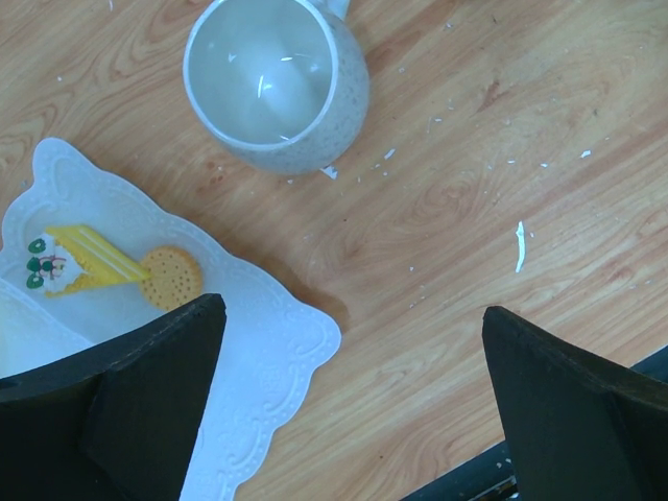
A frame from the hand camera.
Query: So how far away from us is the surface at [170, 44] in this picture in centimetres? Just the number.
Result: 31.5
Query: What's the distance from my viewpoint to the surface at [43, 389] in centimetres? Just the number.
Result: 7.2
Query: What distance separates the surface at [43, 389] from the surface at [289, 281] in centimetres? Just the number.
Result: 25.1
